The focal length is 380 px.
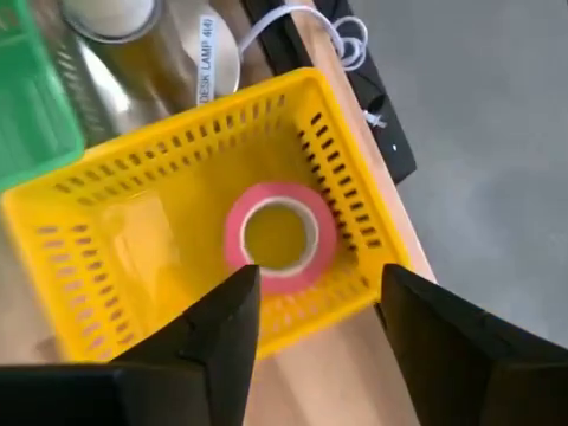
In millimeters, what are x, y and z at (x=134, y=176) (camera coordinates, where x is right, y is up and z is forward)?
(-77, 19, 198)

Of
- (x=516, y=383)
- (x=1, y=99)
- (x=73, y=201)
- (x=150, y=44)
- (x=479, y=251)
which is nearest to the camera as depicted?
(x=516, y=383)

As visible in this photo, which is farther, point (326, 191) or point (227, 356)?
point (326, 191)

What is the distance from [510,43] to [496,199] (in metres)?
0.482

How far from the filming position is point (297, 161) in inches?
8.96

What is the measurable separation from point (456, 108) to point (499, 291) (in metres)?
0.532

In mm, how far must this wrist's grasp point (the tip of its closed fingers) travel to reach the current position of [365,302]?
70

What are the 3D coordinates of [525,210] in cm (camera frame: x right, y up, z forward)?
(69.8, 0.9, 108.8)

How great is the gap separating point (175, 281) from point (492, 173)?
43.29 inches

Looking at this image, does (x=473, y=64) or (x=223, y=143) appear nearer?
(x=223, y=143)

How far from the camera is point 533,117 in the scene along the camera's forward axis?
1.119m

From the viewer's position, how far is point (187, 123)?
17.3 centimetres

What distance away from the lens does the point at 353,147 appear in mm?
180

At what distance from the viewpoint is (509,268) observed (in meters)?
1.065

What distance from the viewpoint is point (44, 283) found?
0.518ft

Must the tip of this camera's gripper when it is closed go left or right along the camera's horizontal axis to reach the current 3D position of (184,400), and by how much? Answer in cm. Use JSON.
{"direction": "left", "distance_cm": 2.6}

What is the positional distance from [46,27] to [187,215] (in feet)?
0.435

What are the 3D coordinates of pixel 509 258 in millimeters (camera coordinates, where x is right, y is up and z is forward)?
(637, -129, 1067)

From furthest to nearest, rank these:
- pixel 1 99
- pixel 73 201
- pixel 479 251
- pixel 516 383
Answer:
pixel 479 251 → pixel 1 99 → pixel 73 201 → pixel 516 383

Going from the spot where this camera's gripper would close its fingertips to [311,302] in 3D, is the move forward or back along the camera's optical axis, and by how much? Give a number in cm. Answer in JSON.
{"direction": "forward", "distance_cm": 7.9}

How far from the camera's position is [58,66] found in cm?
21.6

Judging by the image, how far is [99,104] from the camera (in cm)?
21.7

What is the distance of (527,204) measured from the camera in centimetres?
109.0

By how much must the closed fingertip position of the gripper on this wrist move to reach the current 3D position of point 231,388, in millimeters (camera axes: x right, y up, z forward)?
(-23, -15, -35)

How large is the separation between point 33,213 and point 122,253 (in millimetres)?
54

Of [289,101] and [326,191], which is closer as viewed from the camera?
[289,101]

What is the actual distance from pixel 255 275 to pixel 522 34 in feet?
4.567
